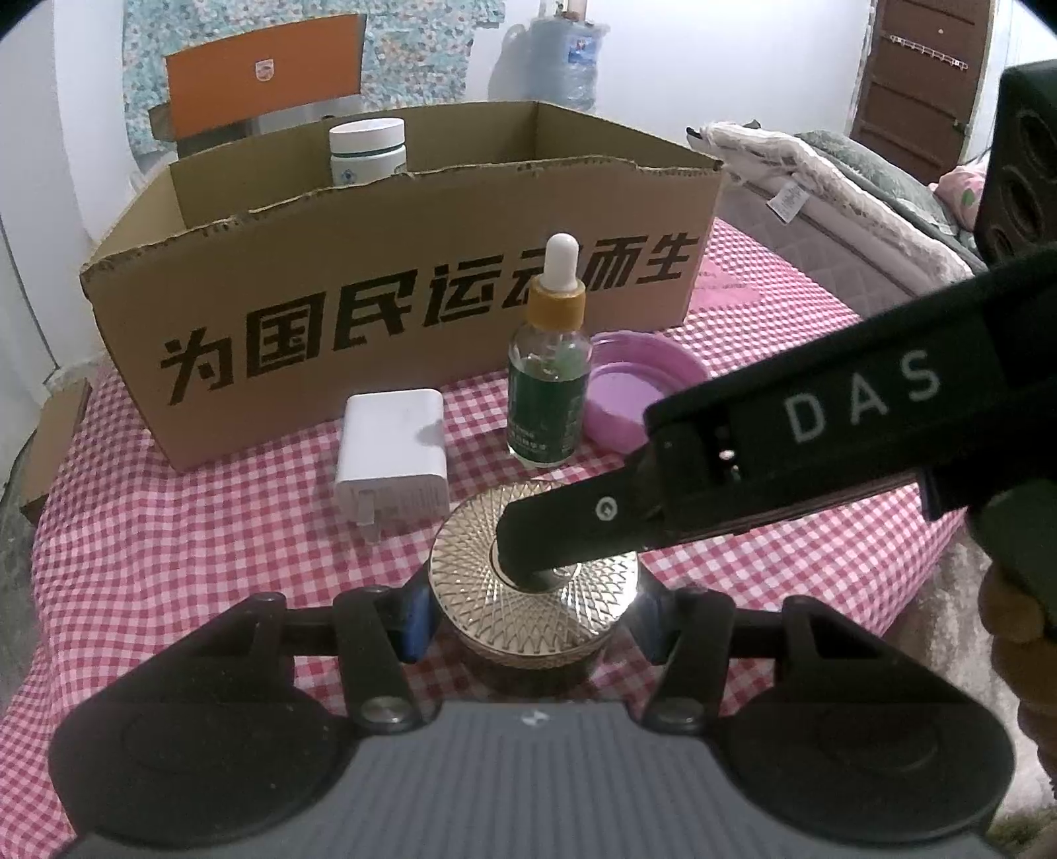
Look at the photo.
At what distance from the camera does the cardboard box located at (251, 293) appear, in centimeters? 15.8 centimeters from the camera.
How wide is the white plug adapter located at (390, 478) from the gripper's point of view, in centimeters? 4.1 centimeters or so.
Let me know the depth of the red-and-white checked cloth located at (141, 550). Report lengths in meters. Estimated at 0.162 meters.
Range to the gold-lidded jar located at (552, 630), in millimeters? 121 millimeters.
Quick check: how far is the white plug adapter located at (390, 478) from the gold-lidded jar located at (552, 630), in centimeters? My estimate is 8.4 centimeters.
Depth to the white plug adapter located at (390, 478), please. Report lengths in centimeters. Approximately 17.1 centimeters.
